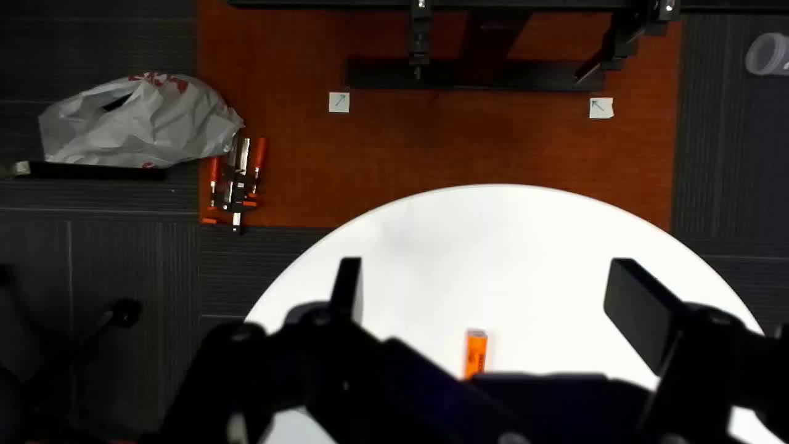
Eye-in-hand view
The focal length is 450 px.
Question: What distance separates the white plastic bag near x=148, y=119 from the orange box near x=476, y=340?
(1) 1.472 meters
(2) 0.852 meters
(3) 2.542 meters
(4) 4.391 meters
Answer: (2)

